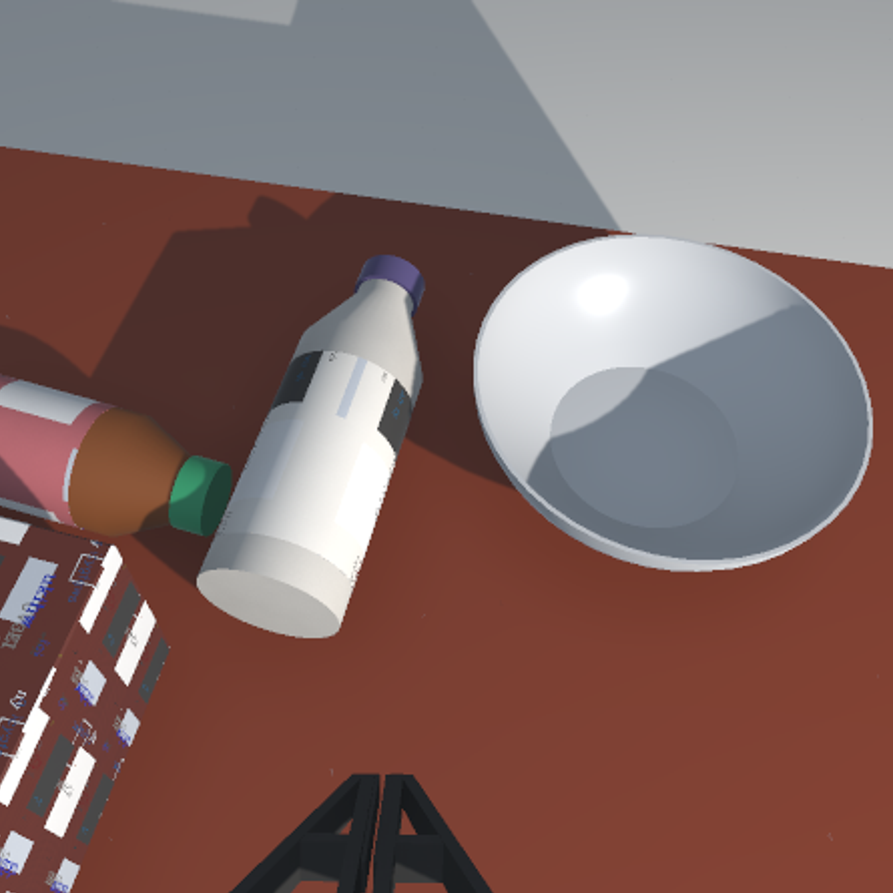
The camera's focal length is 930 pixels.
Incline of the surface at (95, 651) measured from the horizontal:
90 degrees
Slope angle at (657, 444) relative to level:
0 degrees
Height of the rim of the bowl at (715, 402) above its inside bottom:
5 centimetres
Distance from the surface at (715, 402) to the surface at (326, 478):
19 centimetres
